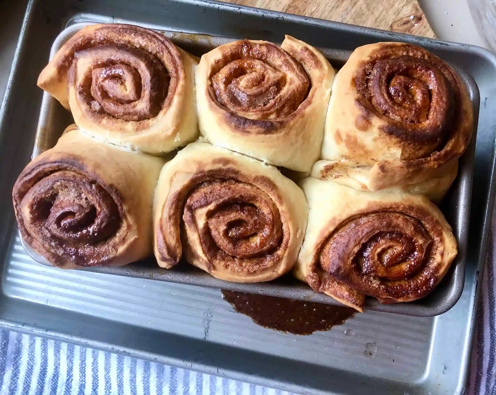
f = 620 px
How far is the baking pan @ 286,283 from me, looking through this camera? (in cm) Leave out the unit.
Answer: 40.2
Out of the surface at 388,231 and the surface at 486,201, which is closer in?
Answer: surface at 388,231
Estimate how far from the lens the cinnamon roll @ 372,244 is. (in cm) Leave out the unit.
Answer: 37.5
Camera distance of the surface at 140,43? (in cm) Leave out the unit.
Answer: 39.1
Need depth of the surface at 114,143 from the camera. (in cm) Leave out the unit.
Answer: 39.3
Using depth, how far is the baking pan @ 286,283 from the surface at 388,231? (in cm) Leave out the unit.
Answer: 7.5
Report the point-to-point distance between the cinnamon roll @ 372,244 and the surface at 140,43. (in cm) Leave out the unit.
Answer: 19.1
